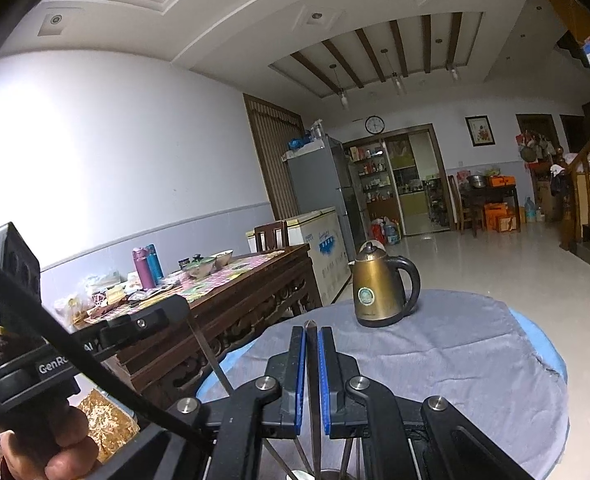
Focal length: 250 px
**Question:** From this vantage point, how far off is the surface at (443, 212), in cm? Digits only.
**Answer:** 436.3

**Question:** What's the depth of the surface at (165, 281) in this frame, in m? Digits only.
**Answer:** 1.025

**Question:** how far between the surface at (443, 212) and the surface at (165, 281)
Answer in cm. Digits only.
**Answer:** 489.8

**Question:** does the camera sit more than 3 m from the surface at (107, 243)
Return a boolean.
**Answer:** False

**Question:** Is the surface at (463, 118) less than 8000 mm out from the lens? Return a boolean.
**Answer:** True

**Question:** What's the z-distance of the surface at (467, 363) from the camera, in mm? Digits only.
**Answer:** 386

